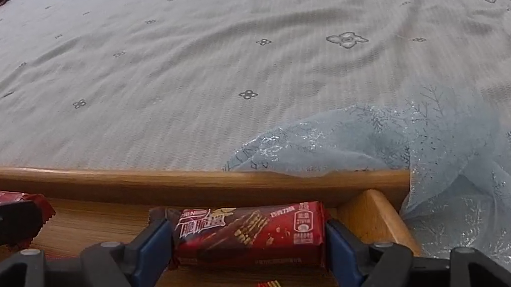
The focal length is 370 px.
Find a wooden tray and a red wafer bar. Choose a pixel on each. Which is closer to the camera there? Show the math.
Wooden tray: at (98, 206), depth ≈ 19.8 cm
Red wafer bar: at (267, 233), depth ≈ 13.6 cm
Compare the depths: 13.6 < 19.8
Answer: red wafer bar
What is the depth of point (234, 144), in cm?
24.3
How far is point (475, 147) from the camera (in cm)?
16.1
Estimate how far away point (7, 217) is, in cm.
14.0
